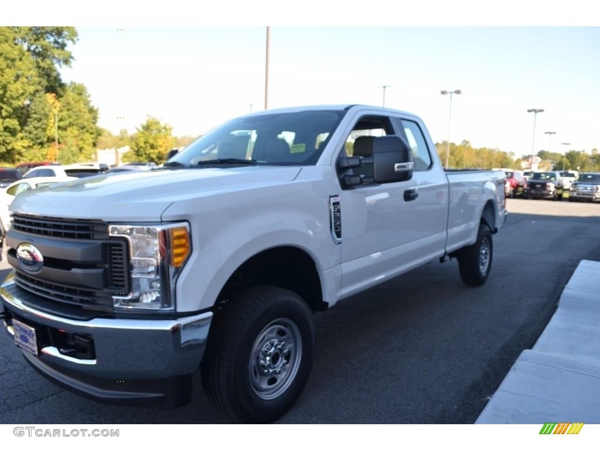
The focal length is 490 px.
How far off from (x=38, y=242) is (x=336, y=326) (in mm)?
3046

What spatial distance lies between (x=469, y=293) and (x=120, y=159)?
7127cm

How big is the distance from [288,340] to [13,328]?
168cm

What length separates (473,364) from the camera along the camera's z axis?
12.9 feet

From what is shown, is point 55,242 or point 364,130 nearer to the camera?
point 55,242

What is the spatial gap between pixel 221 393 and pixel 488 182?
16.4ft

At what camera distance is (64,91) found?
5544 centimetres

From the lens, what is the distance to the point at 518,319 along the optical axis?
5.11 metres

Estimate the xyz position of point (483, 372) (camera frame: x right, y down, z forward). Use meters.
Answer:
(1.43, 1.15, 3.79)

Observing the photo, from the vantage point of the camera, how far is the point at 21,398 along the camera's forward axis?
337 centimetres

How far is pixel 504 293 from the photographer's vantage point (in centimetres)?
615

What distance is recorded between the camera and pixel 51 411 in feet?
10.4

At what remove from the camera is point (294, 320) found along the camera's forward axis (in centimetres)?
305

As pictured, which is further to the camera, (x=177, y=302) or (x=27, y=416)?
(x=27, y=416)

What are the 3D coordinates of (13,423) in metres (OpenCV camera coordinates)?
(-1.79, 1.24, 3.03)

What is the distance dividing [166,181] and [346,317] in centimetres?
297

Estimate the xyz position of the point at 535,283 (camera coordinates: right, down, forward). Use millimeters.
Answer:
(3224, 805, 6637)

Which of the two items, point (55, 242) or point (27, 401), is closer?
point (55, 242)

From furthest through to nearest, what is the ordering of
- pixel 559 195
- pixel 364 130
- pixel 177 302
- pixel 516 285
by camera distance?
pixel 559 195 > pixel 516 285 > pixel 364 130 > pixel 177 302

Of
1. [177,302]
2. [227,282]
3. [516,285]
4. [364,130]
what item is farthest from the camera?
[516,285]

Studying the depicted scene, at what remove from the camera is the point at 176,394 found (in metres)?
2.52

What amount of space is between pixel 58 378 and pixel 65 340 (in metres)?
0.24

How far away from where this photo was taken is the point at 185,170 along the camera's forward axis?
11.7 ft
